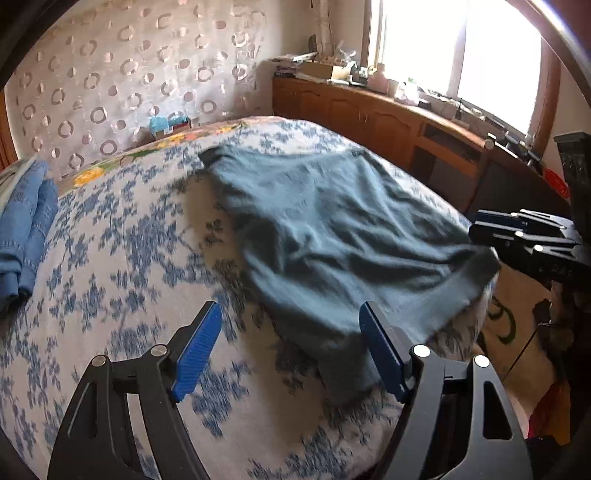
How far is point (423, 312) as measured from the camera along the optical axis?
0.134 m

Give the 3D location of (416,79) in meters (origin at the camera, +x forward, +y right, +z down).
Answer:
(1.025, 0.847, -1.123)

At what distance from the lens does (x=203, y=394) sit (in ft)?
0.350

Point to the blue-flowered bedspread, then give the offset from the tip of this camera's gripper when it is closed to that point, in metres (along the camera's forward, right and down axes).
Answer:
(111,258), offset (0.040, -0.171, -0.025)

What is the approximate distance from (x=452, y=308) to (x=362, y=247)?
0.294 ft

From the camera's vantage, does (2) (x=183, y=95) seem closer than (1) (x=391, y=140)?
No

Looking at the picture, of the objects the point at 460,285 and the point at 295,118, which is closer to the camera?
the point at 460,285

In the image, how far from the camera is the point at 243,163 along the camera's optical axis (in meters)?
0.248

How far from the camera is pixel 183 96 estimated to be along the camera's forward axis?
1.409 meters

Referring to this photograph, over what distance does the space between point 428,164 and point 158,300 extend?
1579mm

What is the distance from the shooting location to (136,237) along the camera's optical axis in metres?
0.191

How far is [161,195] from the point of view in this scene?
9.39 inches

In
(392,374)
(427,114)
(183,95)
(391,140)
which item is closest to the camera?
(392,374)

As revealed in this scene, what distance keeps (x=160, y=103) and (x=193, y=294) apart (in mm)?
1938

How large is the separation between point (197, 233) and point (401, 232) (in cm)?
18.7

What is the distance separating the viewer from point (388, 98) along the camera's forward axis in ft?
3.651

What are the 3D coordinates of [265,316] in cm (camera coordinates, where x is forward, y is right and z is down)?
(14.6, -1.6, 4.5)

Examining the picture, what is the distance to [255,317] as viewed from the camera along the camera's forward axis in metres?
0.145
